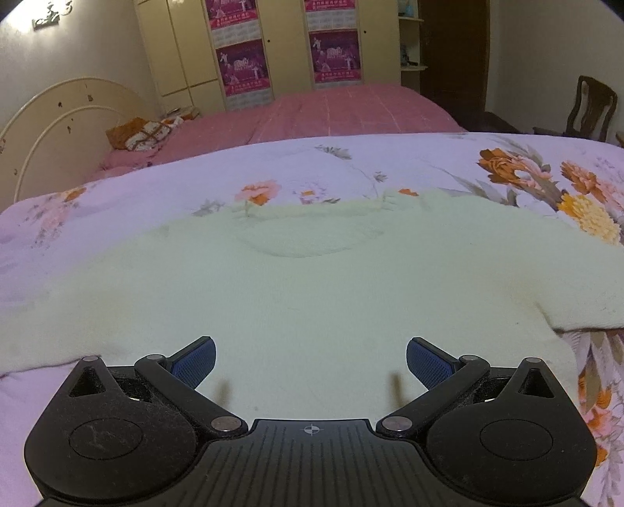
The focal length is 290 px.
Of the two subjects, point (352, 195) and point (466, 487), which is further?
point (352, 195)

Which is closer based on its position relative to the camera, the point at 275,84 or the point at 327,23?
the point at 327,23

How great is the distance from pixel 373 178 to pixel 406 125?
1.010 meters

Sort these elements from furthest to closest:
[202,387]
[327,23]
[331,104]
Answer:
[327,23] → [331,104] → [202,387]

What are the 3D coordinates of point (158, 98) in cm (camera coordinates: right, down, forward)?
(-137.6, -151.8, 197.7)

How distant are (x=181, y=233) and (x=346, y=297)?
0.658 ft

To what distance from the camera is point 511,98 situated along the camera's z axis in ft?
7.197

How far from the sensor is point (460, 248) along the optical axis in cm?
23.7

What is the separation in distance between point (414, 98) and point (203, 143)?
4.143ft

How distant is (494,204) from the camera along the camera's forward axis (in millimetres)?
278

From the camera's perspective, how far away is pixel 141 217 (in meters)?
0.351

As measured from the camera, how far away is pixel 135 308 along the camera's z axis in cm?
23.1

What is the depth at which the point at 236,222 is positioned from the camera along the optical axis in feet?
0.999

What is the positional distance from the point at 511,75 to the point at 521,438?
3533 mm

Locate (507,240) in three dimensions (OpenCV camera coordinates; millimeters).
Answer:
(186, -29, 238)

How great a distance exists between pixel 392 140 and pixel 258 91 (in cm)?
222.2

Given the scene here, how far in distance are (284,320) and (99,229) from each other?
0.348m

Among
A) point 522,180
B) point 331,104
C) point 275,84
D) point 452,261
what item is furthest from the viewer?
point 275,84

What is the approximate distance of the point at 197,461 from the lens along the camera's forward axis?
0.047 metres

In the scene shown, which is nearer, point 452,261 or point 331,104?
point 452,261

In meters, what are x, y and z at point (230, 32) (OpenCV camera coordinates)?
(-0.674, -1.896, 1.687)

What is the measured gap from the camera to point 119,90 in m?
1.410

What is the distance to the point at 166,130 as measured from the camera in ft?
5.375
